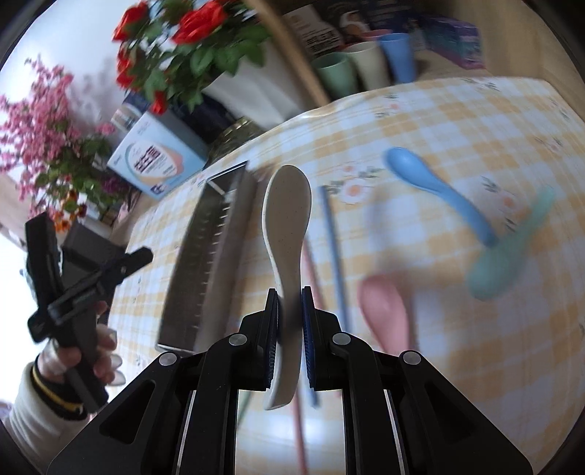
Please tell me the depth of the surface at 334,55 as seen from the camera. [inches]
Approx. 11.9 inches
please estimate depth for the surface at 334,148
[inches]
Approx. 11.6 inches
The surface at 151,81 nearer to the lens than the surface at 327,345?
No
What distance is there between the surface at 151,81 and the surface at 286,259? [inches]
Approx. 12.5 inches
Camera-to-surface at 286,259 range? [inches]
Approx. 4.7 inches
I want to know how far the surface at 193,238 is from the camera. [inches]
Approx. 12.6 inches
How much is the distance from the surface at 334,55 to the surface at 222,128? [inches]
Approx. 16.5 inches
